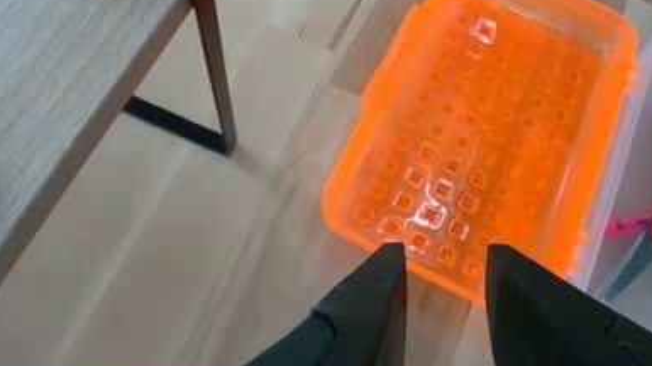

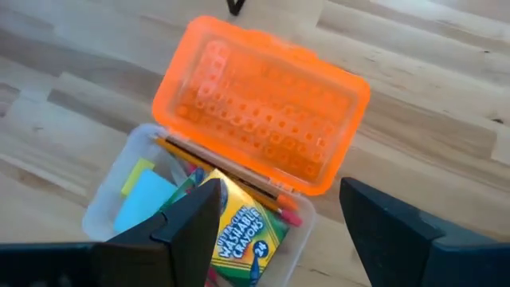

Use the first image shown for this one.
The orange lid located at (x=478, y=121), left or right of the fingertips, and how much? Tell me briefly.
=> Something like 1.4 inches right.
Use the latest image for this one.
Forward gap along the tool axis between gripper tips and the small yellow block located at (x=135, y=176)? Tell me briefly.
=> 6.6 inches.
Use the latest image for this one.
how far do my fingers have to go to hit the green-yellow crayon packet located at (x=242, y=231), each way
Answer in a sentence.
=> Go 1.0 inches left, 4.2 inches down and 4.1 inches forward.
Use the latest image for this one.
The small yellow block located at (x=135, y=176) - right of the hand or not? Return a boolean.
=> False
